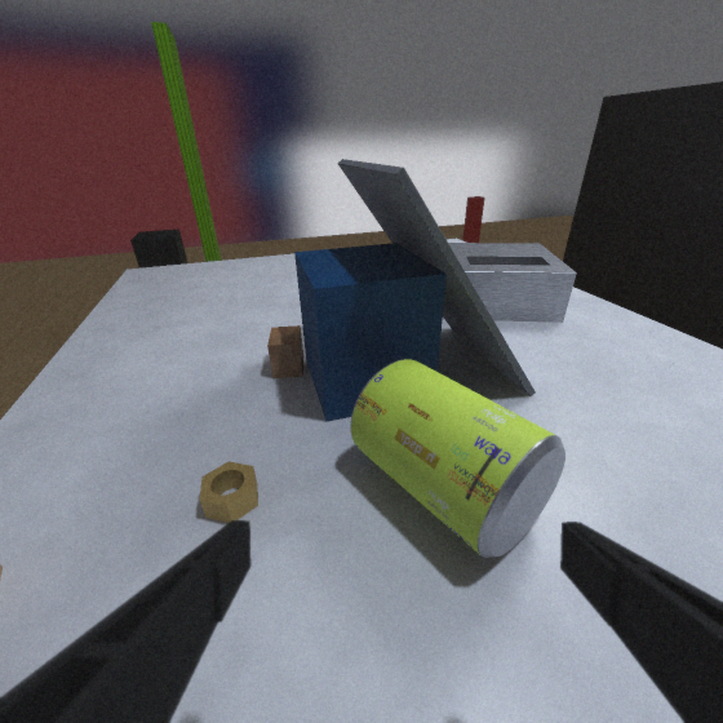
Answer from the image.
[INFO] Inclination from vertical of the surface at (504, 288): 0 degrees
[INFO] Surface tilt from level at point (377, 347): 90 degrees
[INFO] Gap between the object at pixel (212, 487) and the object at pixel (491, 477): 6.7 cm
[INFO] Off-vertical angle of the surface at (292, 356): 0 degrees
